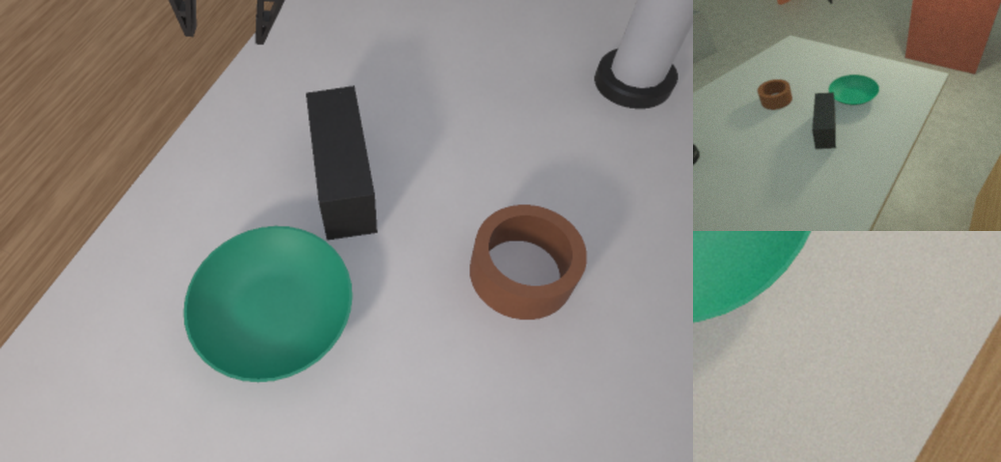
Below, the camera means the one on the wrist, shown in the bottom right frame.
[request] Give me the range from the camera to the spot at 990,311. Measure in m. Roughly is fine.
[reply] 0.51 m.
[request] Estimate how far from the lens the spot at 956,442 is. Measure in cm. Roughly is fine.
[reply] 95 cm.
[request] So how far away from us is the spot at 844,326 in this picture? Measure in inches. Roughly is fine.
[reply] 19 in.
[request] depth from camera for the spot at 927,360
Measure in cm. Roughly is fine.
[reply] 51 cm.
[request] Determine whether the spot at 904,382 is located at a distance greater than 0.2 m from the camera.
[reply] Yes.
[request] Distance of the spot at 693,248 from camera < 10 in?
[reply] No.
